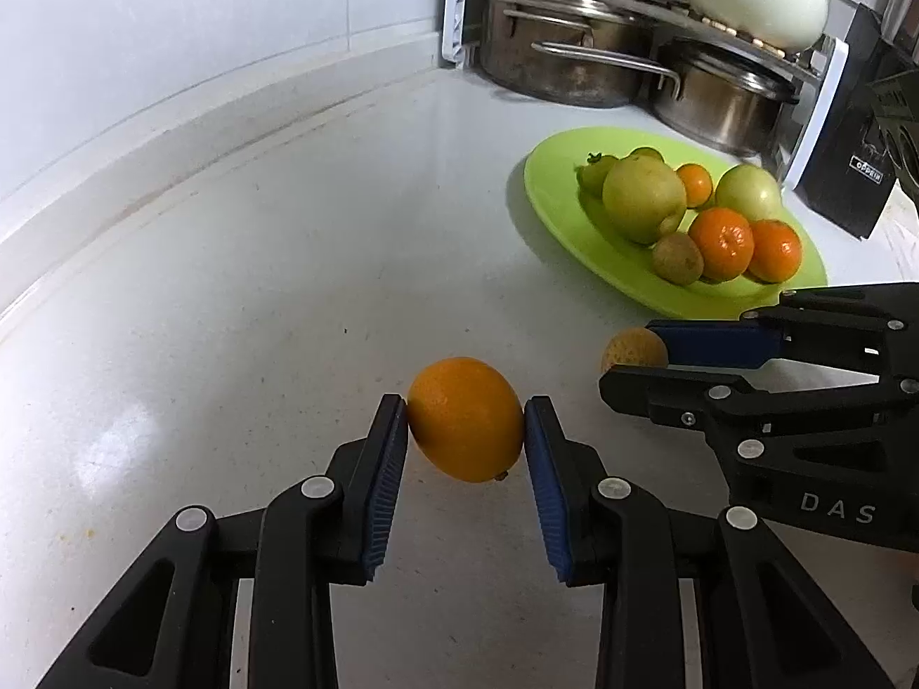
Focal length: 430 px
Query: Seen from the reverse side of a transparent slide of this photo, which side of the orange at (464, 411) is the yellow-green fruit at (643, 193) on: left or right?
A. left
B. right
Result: A. left
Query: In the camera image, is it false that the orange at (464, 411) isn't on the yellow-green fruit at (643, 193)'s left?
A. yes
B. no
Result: A. yes
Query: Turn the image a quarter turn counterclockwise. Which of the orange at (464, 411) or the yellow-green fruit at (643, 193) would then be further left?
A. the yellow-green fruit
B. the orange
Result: A. the yellow-green fruit
